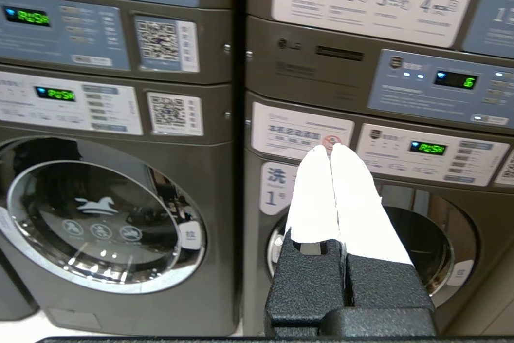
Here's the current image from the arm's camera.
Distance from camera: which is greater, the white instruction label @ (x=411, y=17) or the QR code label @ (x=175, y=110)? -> It would be the QR code label.
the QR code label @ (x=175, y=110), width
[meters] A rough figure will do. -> The QR code label @ (x=175, y=110): about 0.10 meters.
